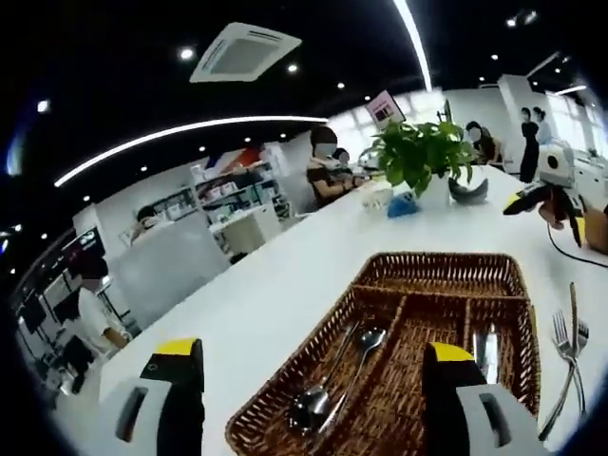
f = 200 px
Q1. Which object has the greater depth, the surface at (244,135) or the surface at (202,134)?
A1. the surface at (244,135)

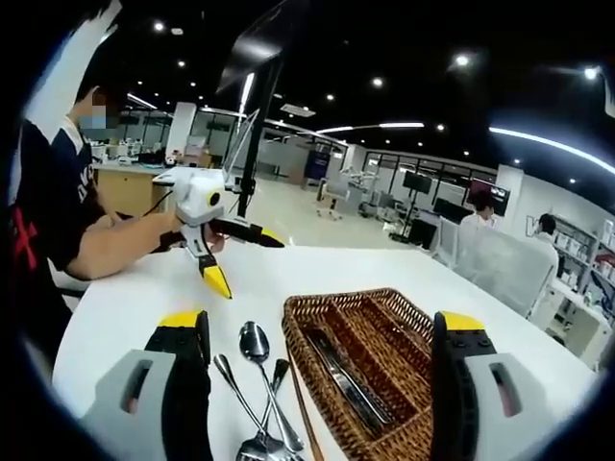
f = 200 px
Q2. Which object has the greater depth, the surface at (221,289) or the surface at (331,93)?
A2. the surface at (331,93)

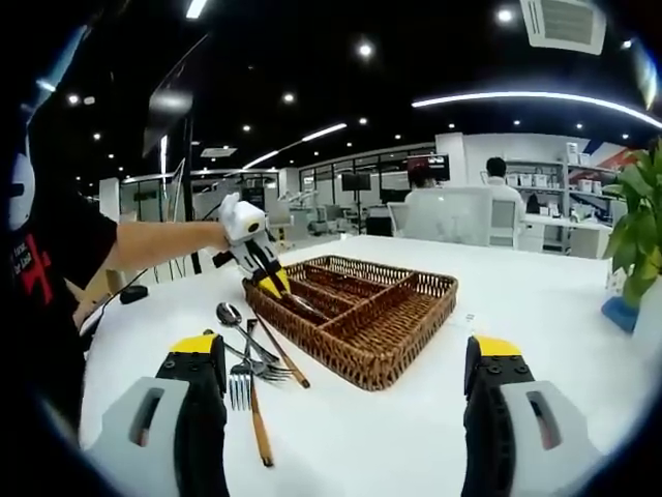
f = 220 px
Q3. Which object has the greater depth, the surface at (458,410) or the surface at (264,317)?
A3. the surface at (264,317)

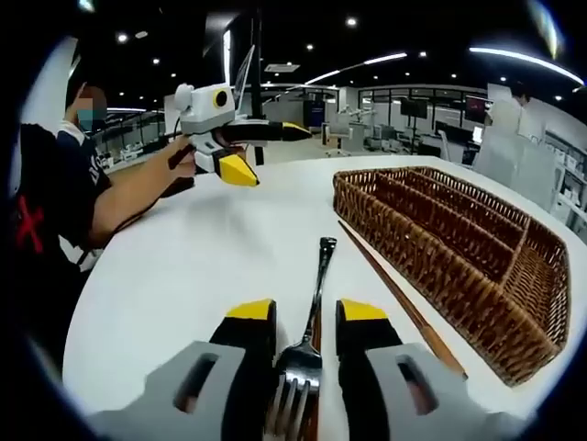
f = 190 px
Q4. Which object has the greater depth, the surface at (154,201) or the surface at (440,87)?
A4. the surface at (440,87)

